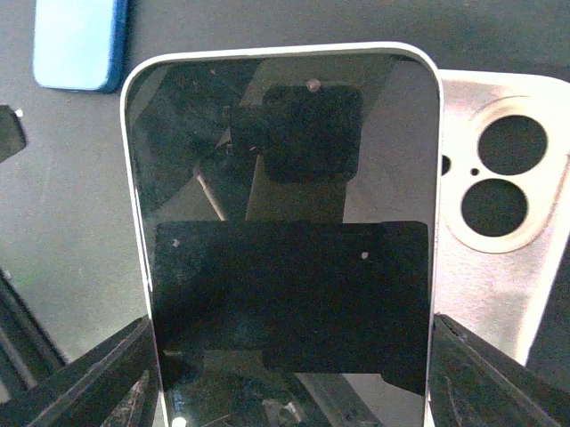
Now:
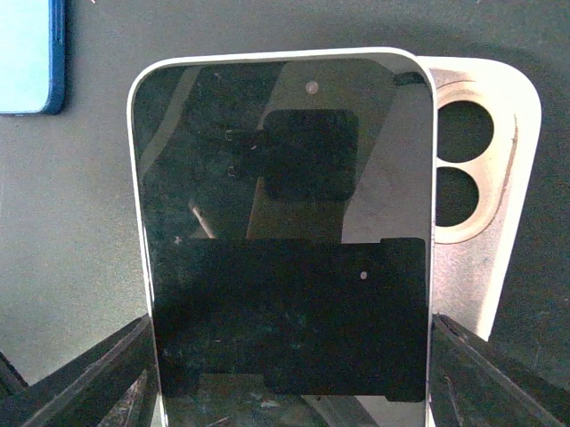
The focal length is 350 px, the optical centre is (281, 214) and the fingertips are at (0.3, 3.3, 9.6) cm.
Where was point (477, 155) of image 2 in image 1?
[528, 168]
